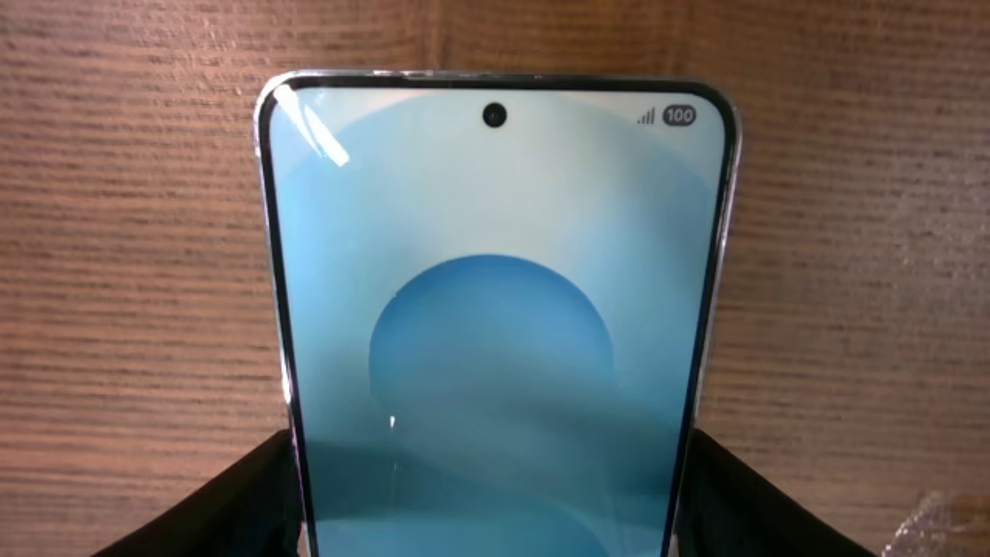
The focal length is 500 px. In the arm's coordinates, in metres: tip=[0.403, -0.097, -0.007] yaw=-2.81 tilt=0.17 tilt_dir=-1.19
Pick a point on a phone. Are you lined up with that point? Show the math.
Phone: at (497, 206)
Going straight down, the gripper lands at: (491, 457)
Gap right in the image ~ 0.000 m
Gap up in the image ~ 0.050 m
Image right, in the arm's axes = (cos(yaw), sin(yaw)) = (cos(-2.81), sin(-2.81)) = (-0.946, -0.326)
Image up, in the arm's axes = (-sin(yaw), cos(yaw)) = (0.326, -0.946)
Move = gap right * image right + gap up * image up = 0.000 * (-0.946, -0.326) + 0.050 * (0.326, -0.946) = (0.016, -0.047) m
Target = tip + move = (0.403, -0.097) + (0.016, -0.047) = (0.419, -0.144) m
Length of the move = sqrt(0.016**2 + (-0.047)**2) = 0.050 m
Lined up (within 0.02 m)? 0.050 >= 0.02, so no
